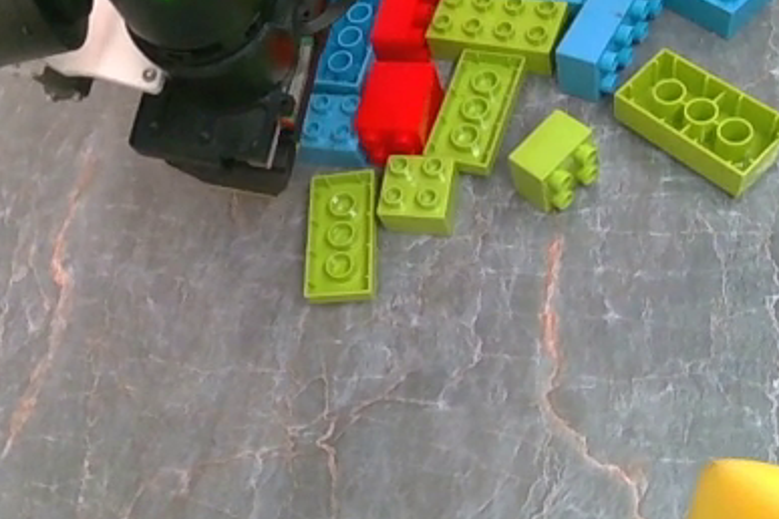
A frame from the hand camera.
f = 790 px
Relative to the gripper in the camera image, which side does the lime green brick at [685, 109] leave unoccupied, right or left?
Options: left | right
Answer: left
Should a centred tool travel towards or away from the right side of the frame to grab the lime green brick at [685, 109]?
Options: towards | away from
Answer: towards
